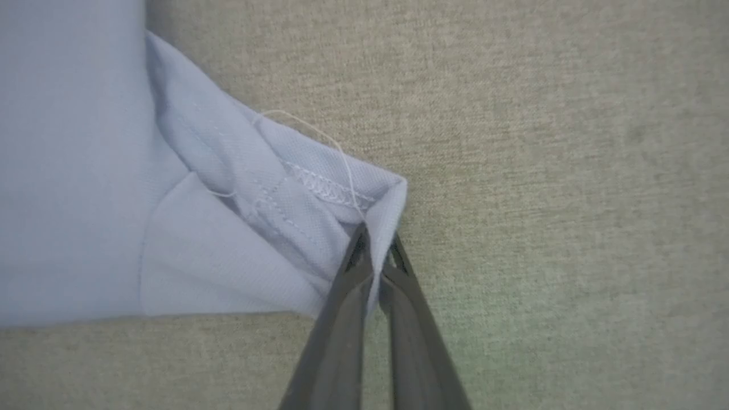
How far back from the lens is the point at (294,65) in mm? A rough figure will do.
~97mm.
How far back from the lens is the point at (203,169) in mm? A rough figure will do.
~96mm.
How far back from the lens is the point at (560,117) in mm? A rough figure will do.
~91mm.
